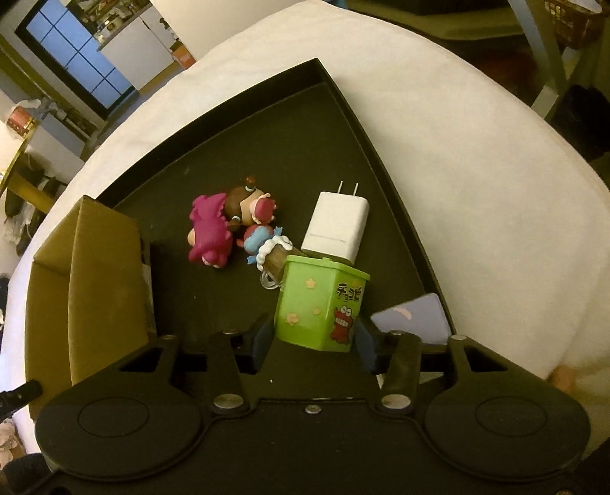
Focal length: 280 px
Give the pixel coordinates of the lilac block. [412, 320]
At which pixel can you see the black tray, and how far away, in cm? [228, 144], 29.0 cm
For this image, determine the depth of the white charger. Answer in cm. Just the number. 18.9
